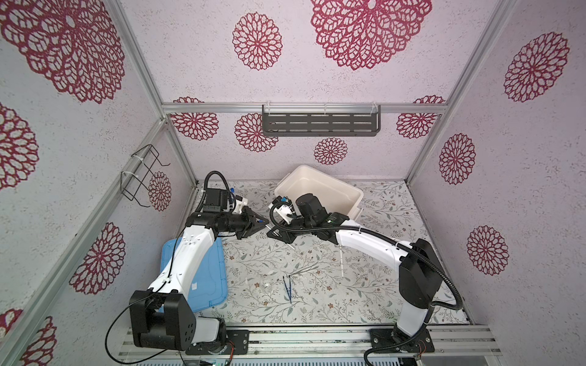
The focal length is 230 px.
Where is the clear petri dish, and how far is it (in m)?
(267, 285), 0.878 m
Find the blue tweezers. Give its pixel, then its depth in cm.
(288, 288), 86.8 cm
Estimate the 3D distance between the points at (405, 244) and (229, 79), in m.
0.839
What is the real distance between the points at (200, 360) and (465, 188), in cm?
114.0
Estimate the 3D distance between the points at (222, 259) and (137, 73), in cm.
76.9
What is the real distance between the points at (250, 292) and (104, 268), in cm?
46.8
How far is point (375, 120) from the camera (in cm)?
95.1
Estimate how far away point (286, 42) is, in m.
0.783
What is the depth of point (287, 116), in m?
0.956
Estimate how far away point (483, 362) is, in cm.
72.6
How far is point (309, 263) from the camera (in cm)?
93.6
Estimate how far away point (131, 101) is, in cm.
79.7
